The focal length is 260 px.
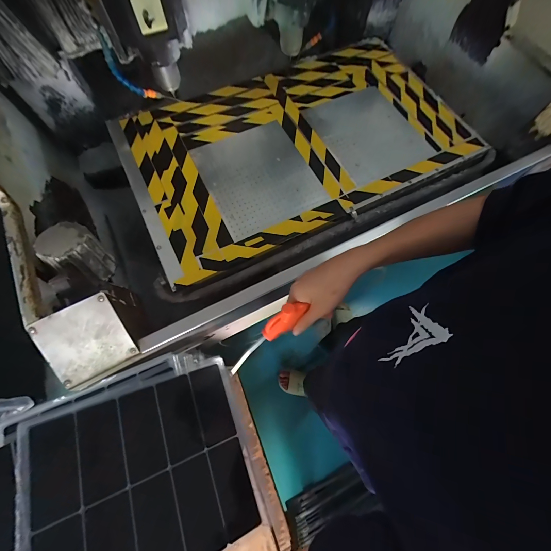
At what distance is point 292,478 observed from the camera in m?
1.181

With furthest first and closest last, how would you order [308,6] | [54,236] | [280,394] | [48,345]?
[280,394]
[308,6]
[54,236]
[48,345]

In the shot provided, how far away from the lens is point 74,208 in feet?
2.781

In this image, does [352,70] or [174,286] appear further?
[352,70]

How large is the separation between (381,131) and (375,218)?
0.980ft

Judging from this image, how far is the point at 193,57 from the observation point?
851 mm

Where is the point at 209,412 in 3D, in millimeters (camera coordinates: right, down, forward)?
(-126, 261, 488)

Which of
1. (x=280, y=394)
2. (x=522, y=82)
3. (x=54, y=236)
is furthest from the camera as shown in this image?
(x=280, y=394)

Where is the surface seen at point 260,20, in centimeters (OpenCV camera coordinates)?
(-4.3, -73.5, 73.9)

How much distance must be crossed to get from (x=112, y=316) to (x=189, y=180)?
425 millimetres

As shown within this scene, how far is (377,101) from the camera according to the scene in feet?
2.813

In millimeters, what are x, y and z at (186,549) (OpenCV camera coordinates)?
(-135, 418, 391)

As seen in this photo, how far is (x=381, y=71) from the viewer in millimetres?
906

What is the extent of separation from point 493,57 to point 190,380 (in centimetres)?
122.0

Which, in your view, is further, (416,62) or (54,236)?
(416,62)

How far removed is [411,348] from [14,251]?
686 millimetres

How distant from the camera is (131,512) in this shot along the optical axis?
0.390m

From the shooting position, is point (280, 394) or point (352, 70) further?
point (280, 394)

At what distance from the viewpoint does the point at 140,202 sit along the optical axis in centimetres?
68.3

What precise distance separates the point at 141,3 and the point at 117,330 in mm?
626

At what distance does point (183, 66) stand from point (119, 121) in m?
0.311

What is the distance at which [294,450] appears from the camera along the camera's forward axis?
1.230 metres

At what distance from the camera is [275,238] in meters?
0.653
